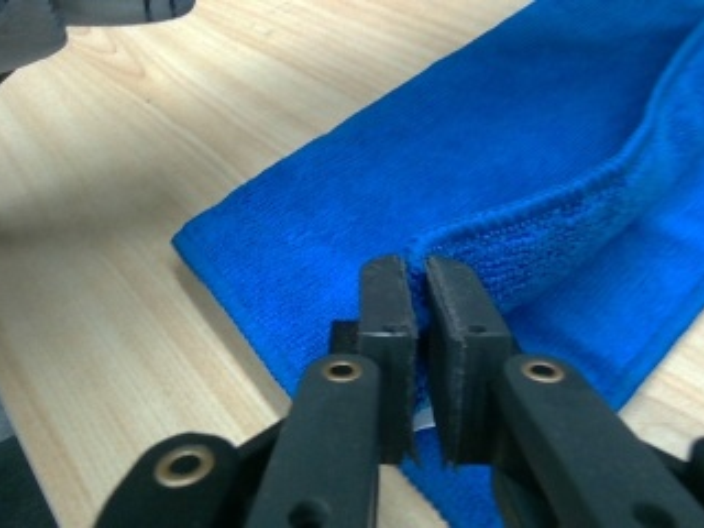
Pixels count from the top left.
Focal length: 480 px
<question>Which is closer to where the photo was taken from, pixel (177, 102) or pixel (126, 36)?</question>
<answer>pixel (177, 102)</answer>
<question>Pixel (49, 375) — depth, in mm? Leave out the unit.</question>
<answer>168</answer>
<question>What distance separates pixel (581, 113) from pixel (177, 102), in mm? Leave out the unit.</question>
<answer>199</answer>
<question>How far is pixel (581, 113) from where the picture was taken, in mm? Leave out the unit.</question>
<answer>198</answer>
<question>When you look at this picture and think about how far things are from the camera, which would you say is nearer, pixel (652, 342) or pixel (181, 504)?</question>
<answer>pixel (181, 504)</answer>
<question>i need the depth for pixel (443, 258)
Give it in mm. Leave out the unit.</question>
<answer>104</answer>
